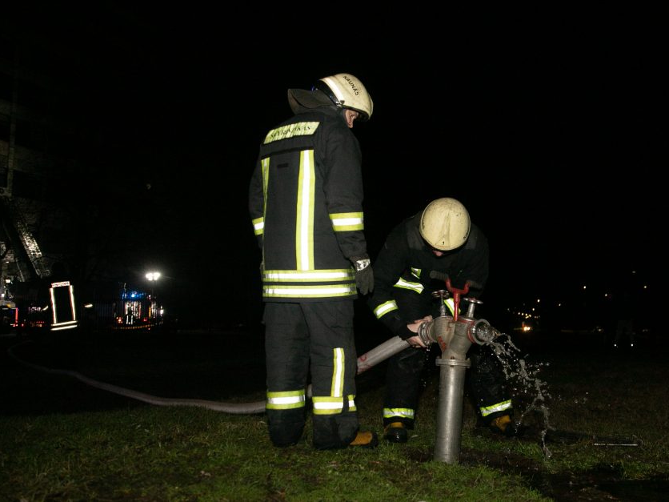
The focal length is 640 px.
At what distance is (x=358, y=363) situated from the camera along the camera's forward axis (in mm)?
4384

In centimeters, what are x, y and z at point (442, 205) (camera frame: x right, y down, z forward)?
(76, -32, 447)

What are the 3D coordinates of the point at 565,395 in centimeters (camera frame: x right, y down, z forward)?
(265, 166, 729)

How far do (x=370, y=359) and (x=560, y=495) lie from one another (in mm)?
1525

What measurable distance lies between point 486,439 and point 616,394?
12.7 ft

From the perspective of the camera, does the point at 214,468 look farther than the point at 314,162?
No

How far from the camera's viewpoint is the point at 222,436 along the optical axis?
3839mm

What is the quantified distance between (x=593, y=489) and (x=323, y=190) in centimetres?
217

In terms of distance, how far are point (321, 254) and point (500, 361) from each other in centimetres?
197

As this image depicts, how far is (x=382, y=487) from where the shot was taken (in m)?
2.96

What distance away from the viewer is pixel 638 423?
5.63 metres

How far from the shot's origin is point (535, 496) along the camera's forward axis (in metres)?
2.99

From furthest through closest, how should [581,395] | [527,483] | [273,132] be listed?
1. [581,395]
2. [273,132]
3. [527,483]

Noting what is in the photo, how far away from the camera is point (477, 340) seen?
11.7ft

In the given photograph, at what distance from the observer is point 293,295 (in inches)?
145

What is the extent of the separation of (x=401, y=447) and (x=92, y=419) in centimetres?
206

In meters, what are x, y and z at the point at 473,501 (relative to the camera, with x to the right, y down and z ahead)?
(0.63, 1.13, 2.87)

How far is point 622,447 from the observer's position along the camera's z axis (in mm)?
4294

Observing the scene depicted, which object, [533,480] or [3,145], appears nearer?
[533,480]

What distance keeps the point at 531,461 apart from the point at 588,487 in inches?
19.6

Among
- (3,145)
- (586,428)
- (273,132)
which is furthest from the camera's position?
(3,145)

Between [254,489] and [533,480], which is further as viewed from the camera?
[533,480]

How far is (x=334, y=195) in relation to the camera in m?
3.62
